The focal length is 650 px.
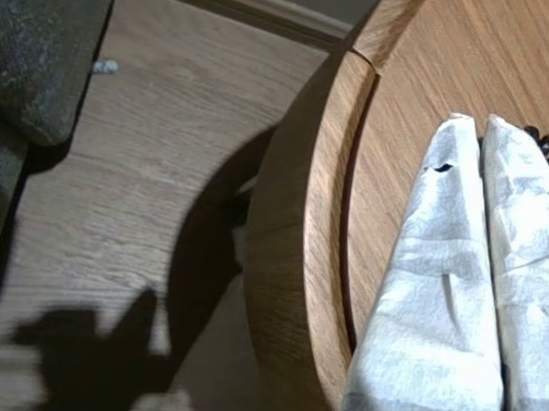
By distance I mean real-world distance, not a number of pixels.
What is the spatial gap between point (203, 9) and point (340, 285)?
76.1 centimetres

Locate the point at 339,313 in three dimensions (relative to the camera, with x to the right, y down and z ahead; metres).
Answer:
(0.028, 0.044, 0.272)

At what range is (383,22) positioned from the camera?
0.285 m

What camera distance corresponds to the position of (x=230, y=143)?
97.3 centimetres

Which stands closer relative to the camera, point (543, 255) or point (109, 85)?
point (543, 255)

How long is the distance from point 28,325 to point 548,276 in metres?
0.921

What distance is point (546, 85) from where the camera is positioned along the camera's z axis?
0.307 m

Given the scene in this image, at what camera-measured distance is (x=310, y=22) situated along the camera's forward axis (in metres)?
0.912

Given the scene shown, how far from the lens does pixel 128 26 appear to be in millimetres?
944

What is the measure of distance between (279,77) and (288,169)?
714 mm

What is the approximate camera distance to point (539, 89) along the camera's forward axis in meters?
0.306

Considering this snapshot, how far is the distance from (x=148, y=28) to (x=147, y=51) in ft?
0.106

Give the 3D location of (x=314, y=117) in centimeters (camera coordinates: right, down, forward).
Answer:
(1.8, -3.8, 28.1)

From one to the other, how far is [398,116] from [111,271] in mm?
722

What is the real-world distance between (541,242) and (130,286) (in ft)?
2.942

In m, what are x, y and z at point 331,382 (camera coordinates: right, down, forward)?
(0.024, 0.070, 0.264)

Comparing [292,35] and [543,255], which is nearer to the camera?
[543,255]

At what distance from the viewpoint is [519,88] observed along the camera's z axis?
0.305 metres

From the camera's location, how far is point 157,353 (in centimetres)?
95.9

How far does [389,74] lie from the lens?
0.288 m
